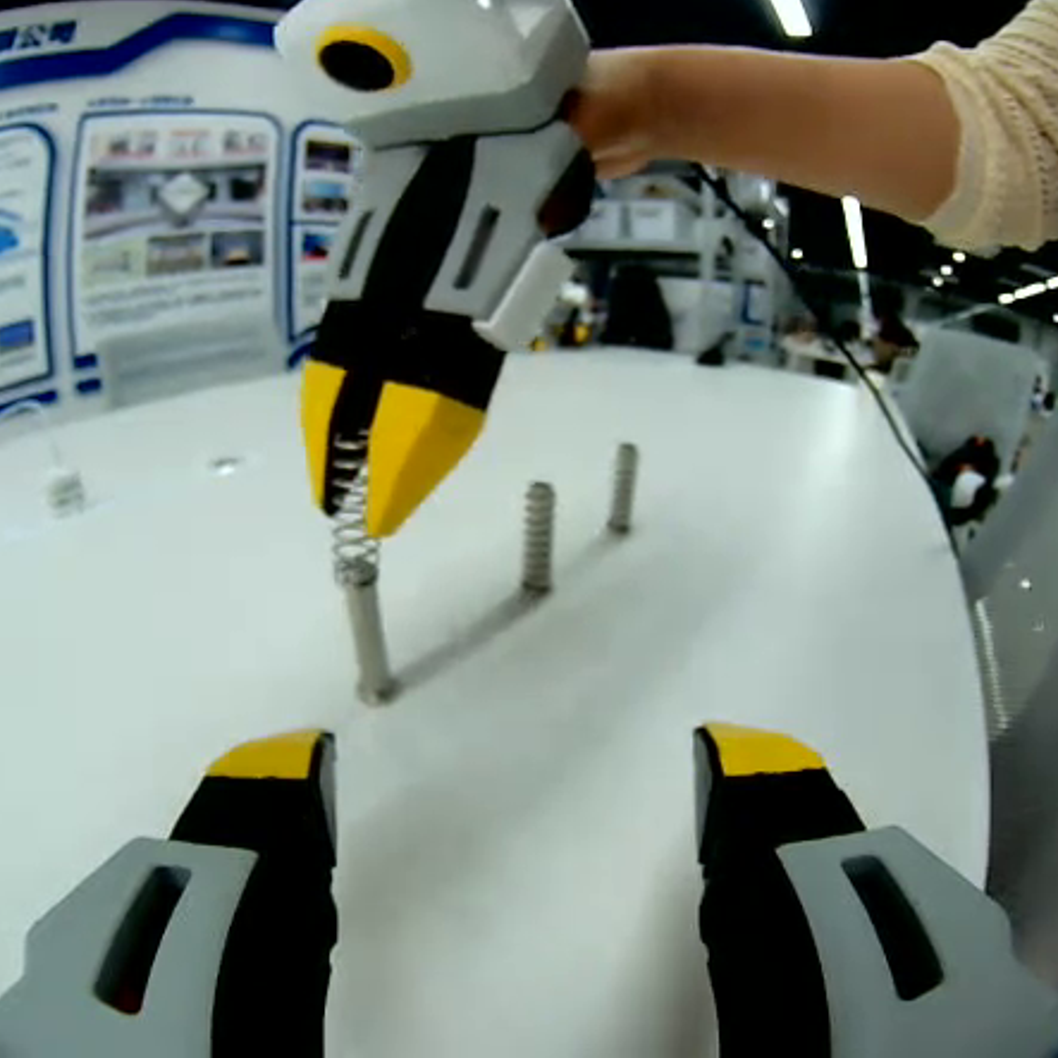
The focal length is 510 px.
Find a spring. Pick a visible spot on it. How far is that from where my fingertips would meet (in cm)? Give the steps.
Where the fingertips would meet: pixel (519, 736), depth: about 11.6 cm
Spring: pixel (349, 471), depth: about 15.4 cm
Forward = object depth - fingertip depth = 15.4 - 11.6 = 3.8 cm
Right of the fingertips: about -5.2 cm
Down from the fingertips: about -6.7 cm
Total distance = sqrt(forward^2 + right^2 + down^2) = sqrt(3.8^2 + (-5.2)^2 + (-6.7)^2) = 9.3 cm
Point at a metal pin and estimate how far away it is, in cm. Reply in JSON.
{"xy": [540, 497], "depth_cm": 24.0}
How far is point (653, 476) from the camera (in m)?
0.43
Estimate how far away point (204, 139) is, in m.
1.46
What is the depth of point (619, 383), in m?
0.93
